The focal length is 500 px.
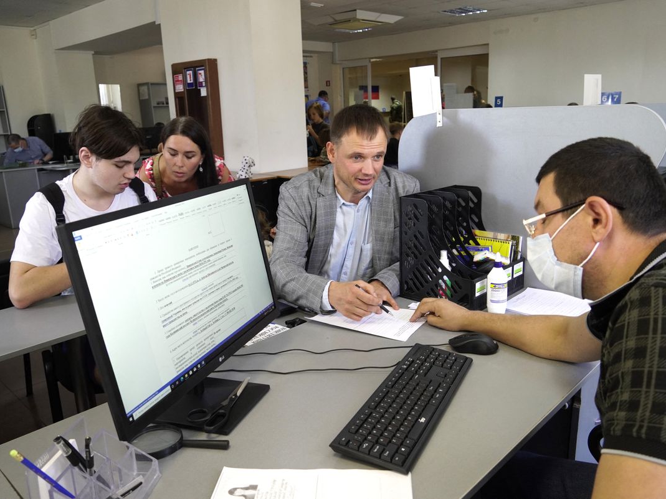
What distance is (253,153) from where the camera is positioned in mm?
5177

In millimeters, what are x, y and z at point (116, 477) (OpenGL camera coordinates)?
(-359, -380, -841)

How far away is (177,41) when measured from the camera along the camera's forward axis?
18.6 ft

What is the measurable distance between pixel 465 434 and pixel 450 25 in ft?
31.8

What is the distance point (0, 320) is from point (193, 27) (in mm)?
4513

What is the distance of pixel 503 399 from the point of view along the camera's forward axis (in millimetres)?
1069

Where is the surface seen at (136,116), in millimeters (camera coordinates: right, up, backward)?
(-4014, 2723, -10346)

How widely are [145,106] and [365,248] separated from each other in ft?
31.8

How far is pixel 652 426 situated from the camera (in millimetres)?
634

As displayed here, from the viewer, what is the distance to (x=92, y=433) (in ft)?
3.39

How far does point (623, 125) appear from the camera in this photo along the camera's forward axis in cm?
153

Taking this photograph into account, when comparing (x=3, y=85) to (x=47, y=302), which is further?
(x=3, y=85)

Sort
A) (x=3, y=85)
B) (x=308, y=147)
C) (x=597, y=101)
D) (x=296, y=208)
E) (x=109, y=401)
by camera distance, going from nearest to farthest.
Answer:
1. (x=109, y=401)
2. (x=296, y=208)
3. (x=597, y=101)
4. (x=308, y=147)
5. (x=3, y=85)

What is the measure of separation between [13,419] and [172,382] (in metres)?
2.17

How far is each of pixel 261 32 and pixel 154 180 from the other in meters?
2.70

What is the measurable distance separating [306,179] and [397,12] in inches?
275

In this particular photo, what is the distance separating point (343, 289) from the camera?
59.3 inches

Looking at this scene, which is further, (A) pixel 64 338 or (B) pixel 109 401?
(A) pixel 64 338

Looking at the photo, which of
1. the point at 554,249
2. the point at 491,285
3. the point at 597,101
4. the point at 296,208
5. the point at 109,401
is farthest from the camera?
the point at 597,101

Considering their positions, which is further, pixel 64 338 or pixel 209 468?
pixel 64 338

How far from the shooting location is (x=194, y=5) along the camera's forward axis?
17.5ft

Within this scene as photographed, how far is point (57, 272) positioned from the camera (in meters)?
1.77

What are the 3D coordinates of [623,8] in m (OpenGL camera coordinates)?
(4.43, 3.67, -7.55)
